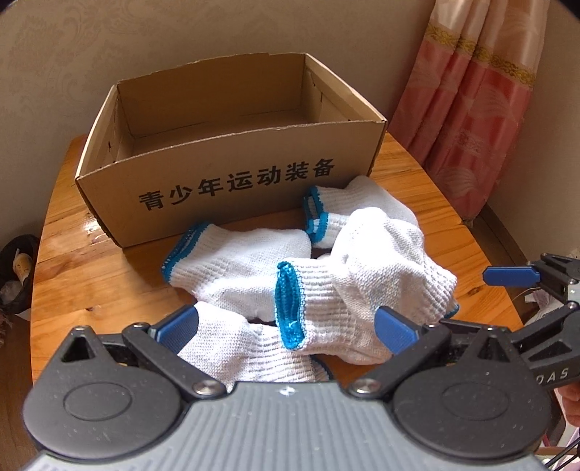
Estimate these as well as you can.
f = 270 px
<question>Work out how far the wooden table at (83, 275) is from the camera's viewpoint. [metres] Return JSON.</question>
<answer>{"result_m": 0.238}</answer>
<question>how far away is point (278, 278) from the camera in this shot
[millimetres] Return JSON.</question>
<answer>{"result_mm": 189}</answer>
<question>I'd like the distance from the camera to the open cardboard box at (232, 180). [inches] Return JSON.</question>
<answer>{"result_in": 9.5}</answer>
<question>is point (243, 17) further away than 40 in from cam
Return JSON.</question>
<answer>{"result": false}</answer>
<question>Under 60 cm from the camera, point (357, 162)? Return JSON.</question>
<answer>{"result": true}</answer>
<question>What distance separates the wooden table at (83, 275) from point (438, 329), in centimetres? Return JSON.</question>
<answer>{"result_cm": 32.2}</answer>
